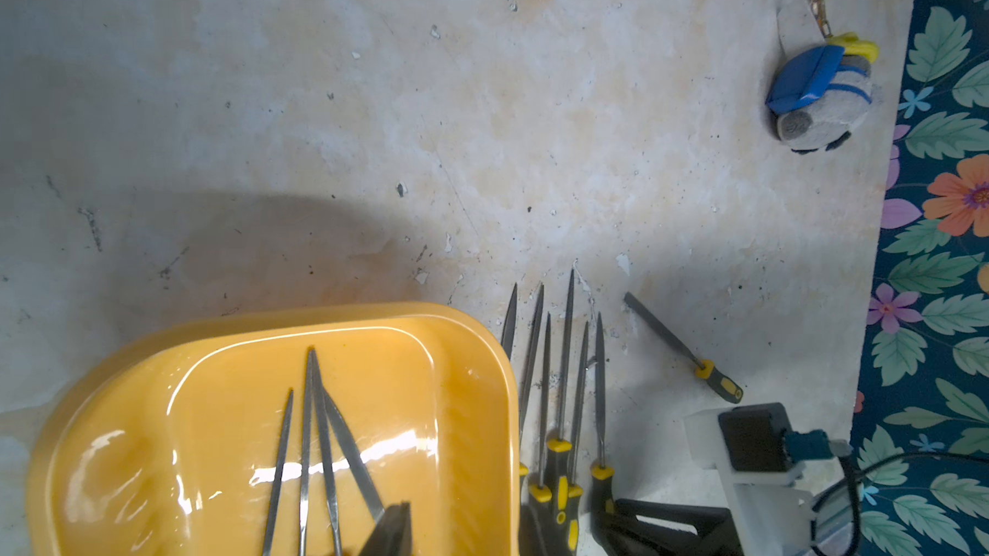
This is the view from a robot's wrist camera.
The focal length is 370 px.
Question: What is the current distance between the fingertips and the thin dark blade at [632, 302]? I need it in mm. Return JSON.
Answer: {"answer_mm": 237}

